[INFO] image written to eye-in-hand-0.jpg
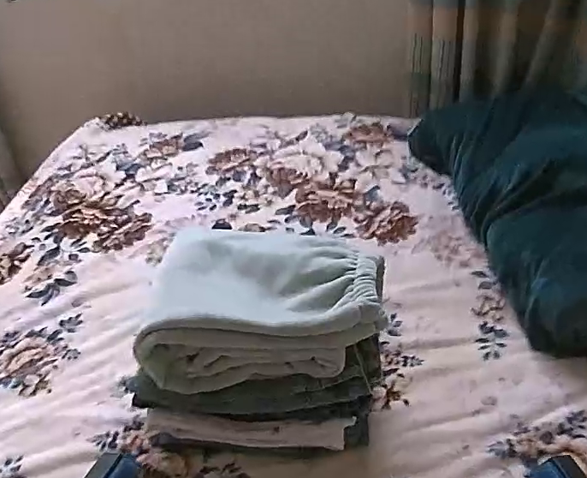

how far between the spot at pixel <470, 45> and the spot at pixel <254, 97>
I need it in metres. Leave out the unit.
0.70

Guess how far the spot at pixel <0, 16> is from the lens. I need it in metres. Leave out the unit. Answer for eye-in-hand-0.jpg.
1.52

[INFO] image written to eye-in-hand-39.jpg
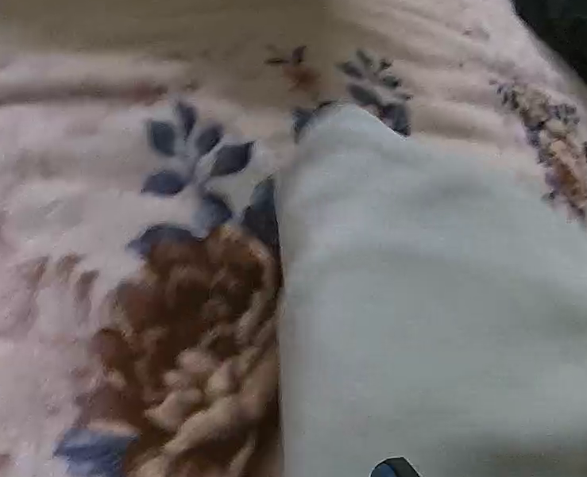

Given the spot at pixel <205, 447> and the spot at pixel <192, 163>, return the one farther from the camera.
spot at pixel <192, 163>

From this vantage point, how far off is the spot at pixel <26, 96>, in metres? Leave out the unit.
0.25

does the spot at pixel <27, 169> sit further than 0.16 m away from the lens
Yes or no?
yes

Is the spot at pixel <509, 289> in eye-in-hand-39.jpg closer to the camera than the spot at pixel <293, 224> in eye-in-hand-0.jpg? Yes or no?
yes

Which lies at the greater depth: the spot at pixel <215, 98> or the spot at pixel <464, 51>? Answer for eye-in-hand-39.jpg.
spot at pixel <464, 51>

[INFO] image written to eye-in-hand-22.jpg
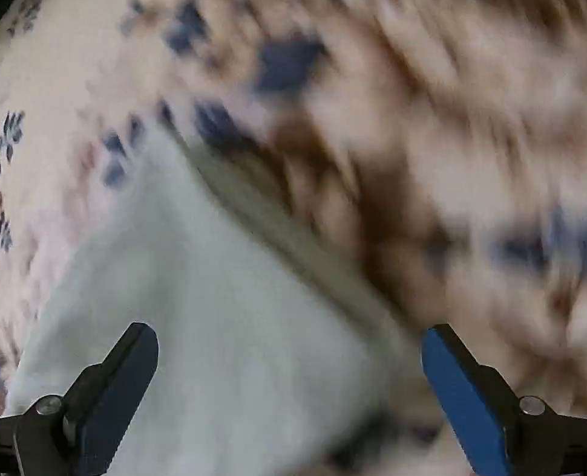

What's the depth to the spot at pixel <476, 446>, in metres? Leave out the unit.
0.07

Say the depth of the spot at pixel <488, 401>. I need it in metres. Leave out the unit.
0.07

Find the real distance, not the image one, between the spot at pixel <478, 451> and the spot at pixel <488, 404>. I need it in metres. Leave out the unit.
0.01

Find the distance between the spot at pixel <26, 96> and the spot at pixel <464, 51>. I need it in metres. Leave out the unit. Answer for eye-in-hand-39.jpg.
0.41

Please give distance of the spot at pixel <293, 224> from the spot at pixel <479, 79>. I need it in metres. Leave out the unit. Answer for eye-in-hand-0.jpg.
0.86

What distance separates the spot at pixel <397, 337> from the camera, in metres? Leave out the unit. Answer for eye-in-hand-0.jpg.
0.77

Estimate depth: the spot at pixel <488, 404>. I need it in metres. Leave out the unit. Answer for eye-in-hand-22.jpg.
0.07

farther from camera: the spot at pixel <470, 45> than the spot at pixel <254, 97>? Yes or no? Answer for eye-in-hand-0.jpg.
no

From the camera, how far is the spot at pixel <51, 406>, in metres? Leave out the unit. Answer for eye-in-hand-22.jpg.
0.07

